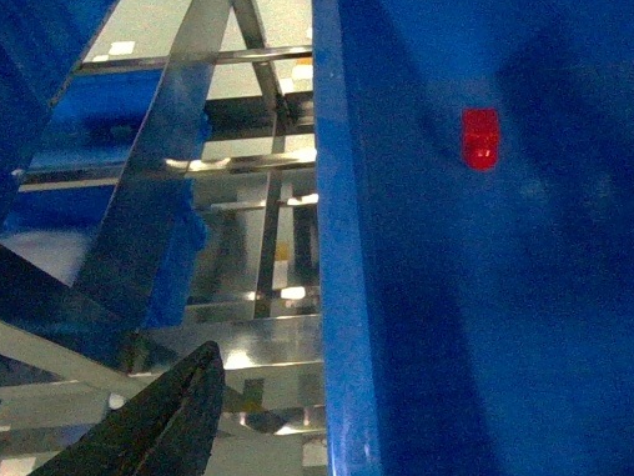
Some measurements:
In the actual world, the crate is how far from the block? Tell me briefly. That's roughly 30.4 cm.
The block — how wide is it in reality? Tell me briefly. Looks like 3.5 cm.
Guess the length of the block. Tell me briefly. Best guess, 5.9 cm.
